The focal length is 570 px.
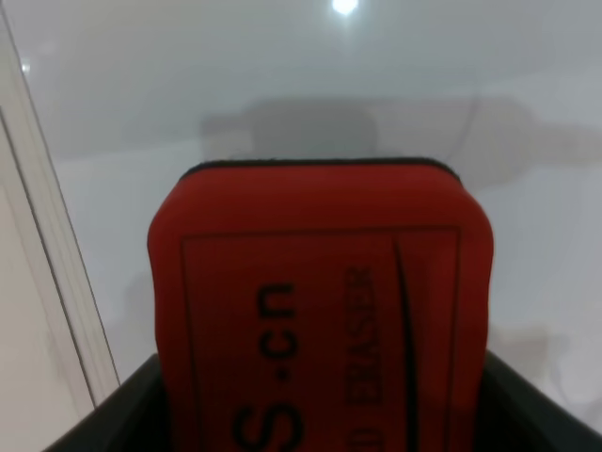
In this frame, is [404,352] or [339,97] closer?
[404,352]

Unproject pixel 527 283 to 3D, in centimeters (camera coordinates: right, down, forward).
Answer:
(7.6, 2.1, 19.2)

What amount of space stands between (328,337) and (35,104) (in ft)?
0.43

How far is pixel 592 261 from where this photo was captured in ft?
0.62

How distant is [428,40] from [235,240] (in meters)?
0.11

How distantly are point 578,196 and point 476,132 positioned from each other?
1.57 inches

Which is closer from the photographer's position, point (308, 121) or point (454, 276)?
point (454, 276)

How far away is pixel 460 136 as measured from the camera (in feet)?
0.59

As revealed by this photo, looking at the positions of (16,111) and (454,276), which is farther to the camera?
(16,111)

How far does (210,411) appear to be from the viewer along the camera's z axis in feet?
0.30

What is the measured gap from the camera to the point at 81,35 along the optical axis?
0.17 m

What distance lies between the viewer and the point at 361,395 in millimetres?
93

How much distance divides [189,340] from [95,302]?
0.12 metres

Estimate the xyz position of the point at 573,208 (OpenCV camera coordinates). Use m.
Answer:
(0.088, -0.004, 0.186)

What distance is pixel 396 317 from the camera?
90 millimetres

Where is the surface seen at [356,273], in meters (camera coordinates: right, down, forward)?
(0.009, 0.008, 0.089)

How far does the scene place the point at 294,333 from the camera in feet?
0.30

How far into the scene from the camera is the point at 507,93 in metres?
0.18

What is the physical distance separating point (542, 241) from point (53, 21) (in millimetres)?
166

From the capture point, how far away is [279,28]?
0.17m
